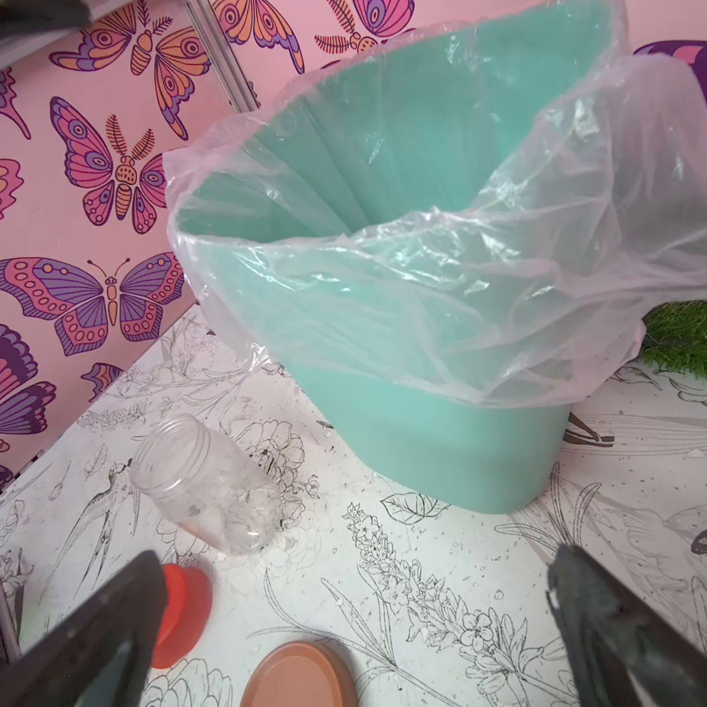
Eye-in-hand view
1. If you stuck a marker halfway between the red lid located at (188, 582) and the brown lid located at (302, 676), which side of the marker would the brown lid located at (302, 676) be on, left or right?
Right.
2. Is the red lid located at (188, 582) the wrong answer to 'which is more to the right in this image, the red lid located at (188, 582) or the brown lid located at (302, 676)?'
Yes.
